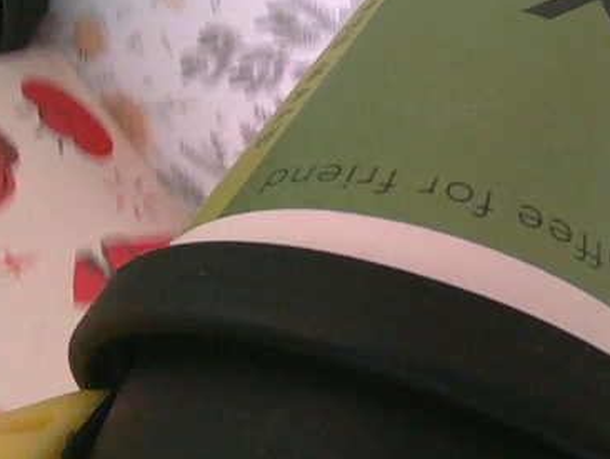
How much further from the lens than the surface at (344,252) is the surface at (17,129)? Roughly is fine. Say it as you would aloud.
one hundred seventy-five millimetres

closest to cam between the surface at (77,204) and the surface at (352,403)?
the surface at (352,403)

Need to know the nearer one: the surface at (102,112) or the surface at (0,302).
the surface at (0,302)

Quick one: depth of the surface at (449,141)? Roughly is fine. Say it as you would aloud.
seventy-nine millimetres

